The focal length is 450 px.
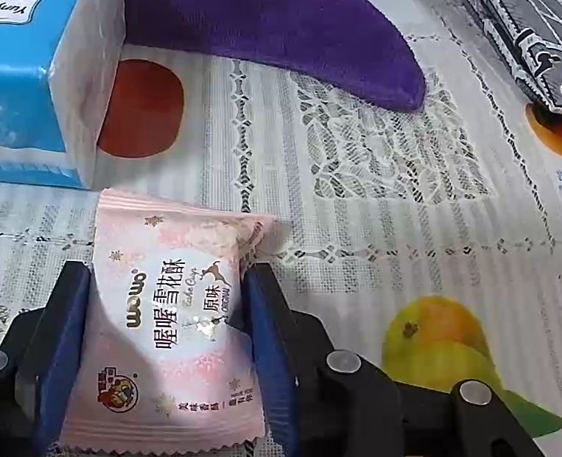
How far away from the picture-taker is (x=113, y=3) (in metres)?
0.14

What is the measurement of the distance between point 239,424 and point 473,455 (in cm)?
5.9

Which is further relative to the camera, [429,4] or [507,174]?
[429,4]

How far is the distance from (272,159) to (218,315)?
6.8 centimetres

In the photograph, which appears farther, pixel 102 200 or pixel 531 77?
pixel 531 77

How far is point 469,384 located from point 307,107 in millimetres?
124

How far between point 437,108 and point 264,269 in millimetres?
120

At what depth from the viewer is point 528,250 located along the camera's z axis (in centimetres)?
15.8

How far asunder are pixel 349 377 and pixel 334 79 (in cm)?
13.4

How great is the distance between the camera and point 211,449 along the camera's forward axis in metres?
0.10

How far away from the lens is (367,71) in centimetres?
18.0

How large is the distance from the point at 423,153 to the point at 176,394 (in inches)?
5.02

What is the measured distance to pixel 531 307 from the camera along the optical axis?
0.477 feet

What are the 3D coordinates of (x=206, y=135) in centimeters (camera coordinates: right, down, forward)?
(-2.6, -3.3, 15.8)

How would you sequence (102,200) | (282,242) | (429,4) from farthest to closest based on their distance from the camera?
(429,4) → (282,242) → (102,200)

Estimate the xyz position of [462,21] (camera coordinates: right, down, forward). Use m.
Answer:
(0.118, -0.118, 0.241)

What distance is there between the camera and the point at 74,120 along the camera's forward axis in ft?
0.36

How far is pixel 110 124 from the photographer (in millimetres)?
152

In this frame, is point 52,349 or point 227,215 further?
point 227,215

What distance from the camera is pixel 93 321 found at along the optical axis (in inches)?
3.96

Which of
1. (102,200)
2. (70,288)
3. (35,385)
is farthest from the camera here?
(102,200)

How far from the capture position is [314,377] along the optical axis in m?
0.08

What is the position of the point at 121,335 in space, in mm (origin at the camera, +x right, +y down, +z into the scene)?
(-36, 26, 101)
